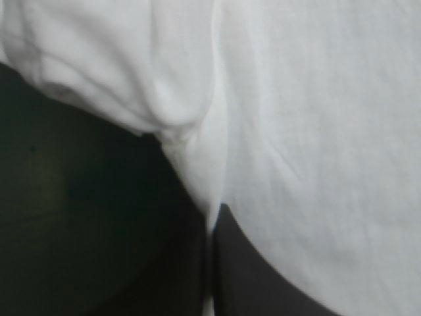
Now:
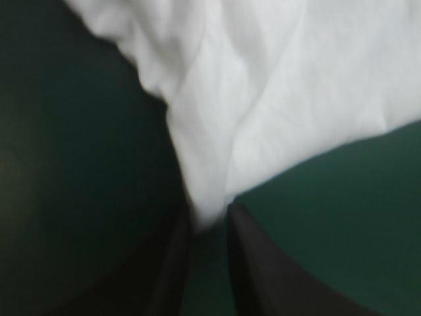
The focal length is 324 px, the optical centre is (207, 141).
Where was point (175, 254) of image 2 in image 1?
on the gripper
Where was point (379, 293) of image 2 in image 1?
out of view
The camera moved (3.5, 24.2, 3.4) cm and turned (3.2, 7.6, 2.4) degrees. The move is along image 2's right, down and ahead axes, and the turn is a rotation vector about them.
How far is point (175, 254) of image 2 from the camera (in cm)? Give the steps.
In image 1: it moves with the camera, so can't triangulate
Depth by eye ≈ 8.4 cm
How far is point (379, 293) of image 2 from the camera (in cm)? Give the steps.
In image 1: out of view, so can't triangulate
Depth by eye ≈ 14.9 cm
